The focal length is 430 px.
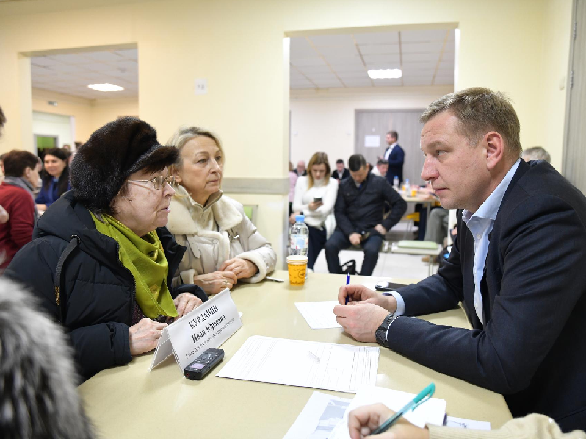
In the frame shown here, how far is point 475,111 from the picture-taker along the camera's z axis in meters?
1.25

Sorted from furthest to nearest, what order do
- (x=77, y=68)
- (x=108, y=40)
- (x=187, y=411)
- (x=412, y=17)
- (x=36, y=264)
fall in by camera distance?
(x=77, y=68) → (x=108, y=40) → (x=412, y=17) → (x=36, y=264) → (x=187, y=411)

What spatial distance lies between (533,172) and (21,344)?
48.5 inches

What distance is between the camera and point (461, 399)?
99 cm

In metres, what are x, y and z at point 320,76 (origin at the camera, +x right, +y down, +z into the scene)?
(0.57, -3.02, 9.00)

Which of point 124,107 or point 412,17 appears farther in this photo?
point 124,107

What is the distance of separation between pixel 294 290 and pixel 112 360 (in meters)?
0.86

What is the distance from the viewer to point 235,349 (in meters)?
1.25

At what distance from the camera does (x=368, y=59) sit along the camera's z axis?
24.5 feet

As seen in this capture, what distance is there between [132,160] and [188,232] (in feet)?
2.03

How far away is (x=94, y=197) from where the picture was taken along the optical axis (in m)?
1.33

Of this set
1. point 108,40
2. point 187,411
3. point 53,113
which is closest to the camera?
point 187,411

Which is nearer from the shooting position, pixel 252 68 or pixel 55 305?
pixel 55 305

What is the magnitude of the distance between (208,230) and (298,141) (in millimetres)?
9202

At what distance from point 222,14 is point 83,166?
3661 mm

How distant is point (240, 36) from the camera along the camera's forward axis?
14.4ft

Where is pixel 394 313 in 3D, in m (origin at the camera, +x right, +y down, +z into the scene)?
(0.35, 0.33, 1.50)

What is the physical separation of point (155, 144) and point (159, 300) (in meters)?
0.55

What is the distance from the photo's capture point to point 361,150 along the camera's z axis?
430 inches

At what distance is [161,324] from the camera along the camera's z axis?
127cm

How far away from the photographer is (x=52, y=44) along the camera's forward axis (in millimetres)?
4898

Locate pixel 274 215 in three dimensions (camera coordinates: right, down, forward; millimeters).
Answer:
(-190, -42, 4500)

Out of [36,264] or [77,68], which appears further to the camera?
[77,68]
